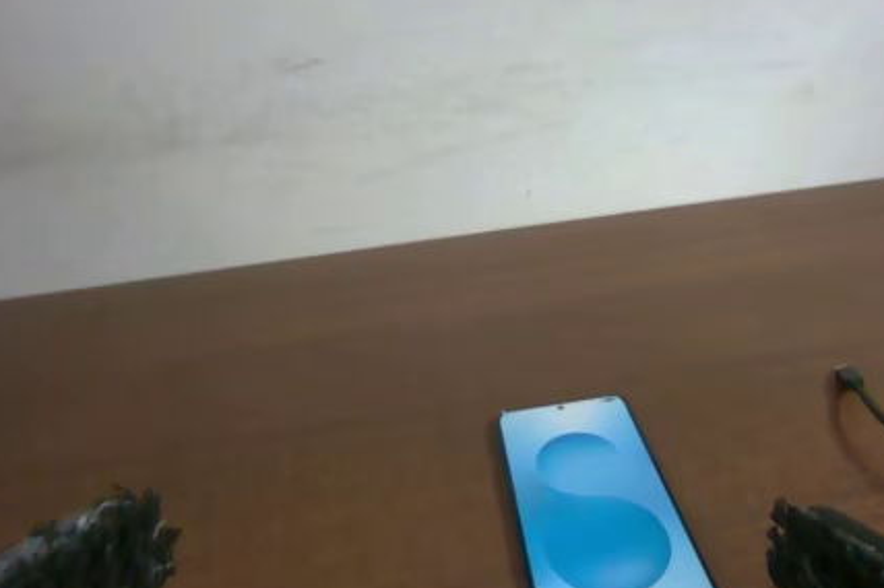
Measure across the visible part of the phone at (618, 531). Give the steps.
Physical size ≈ 7.3 cm
Endpoints: (525, 551), (679, 519)
Apparent size = √((679 - 525)² + (551 - 519)²) = 157 px
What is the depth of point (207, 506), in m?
0.356
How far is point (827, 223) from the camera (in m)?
0.596
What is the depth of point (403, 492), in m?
0.352
